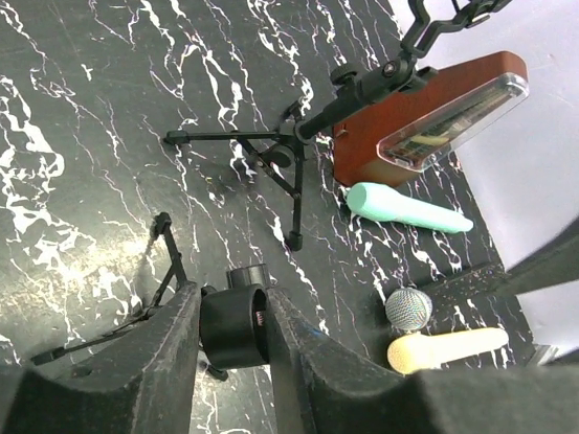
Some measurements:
If you extend the line from the cream microphone located at (416, 351) through the tripod located at (292, 137) beyond the tripod located at (292, 137), does it keep heading left or right horizontally?

left

Looking from the camera, where would a wedge on the tripod located at (292, 137) stop it from drifting sideways into the cream microphone located at (416, 351), left or right?

right

